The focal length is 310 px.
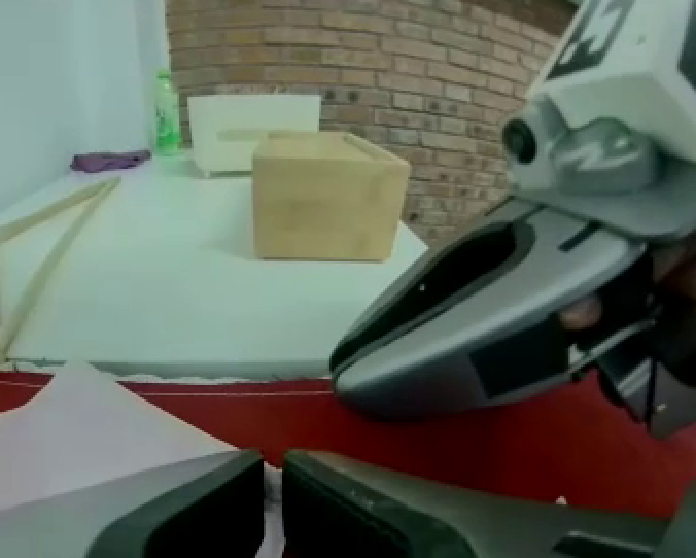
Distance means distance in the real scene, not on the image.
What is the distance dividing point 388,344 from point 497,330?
3.7 centimetres

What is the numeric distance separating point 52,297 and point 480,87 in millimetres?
1318

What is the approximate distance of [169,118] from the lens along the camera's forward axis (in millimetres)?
620

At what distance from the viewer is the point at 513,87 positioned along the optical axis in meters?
1.058

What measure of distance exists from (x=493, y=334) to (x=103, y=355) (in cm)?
18.1

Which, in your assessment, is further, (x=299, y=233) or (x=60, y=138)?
(x=60, y=138)

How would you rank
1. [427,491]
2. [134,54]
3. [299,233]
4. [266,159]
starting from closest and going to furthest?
[427,491], [266,159], [299,233], [134,54]

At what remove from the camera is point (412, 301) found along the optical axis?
13.4 centimetres

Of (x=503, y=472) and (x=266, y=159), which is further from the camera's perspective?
(x=266, y=159)

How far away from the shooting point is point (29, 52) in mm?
333

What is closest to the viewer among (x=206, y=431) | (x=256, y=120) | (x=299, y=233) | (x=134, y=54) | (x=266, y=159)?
(x=206, y=431)

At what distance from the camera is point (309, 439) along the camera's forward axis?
122 millimetres

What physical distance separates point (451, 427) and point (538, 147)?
123 mm

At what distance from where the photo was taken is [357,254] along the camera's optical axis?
25.7 cm

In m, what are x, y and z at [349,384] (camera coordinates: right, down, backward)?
(0.001, 0.037, -0.107)

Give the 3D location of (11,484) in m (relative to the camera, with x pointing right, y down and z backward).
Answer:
(-0.121, 0.079, -0.058)

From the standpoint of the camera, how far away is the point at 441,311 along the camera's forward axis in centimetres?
10.4

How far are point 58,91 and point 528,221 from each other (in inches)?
33.83

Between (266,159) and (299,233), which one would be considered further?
(299,233)

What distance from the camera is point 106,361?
5.11 inches

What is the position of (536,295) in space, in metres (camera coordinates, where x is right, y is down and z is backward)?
(0.050, 0.004, -0.080)

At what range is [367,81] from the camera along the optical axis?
945 millimetres

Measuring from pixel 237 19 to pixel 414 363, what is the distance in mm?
1093
